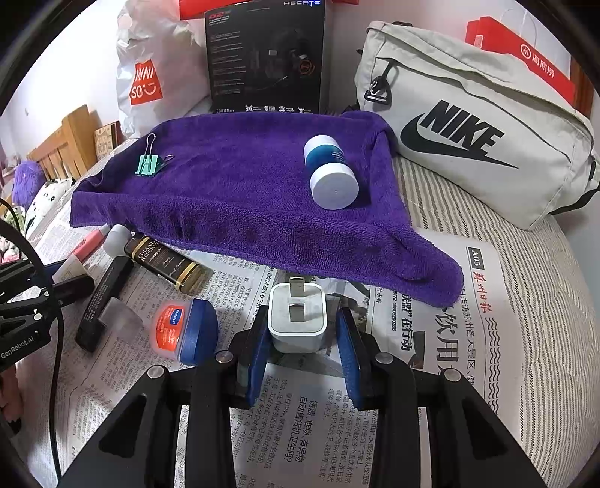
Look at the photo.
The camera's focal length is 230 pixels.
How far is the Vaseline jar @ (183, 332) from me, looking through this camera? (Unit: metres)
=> 0.098 m
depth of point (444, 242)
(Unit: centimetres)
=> 16.1 cm
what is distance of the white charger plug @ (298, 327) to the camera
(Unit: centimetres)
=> 9.9 cm
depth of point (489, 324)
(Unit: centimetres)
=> 11.5 cm
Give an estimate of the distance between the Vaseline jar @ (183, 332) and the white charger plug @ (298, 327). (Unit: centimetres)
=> 5.7 cm
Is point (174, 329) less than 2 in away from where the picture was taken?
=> no
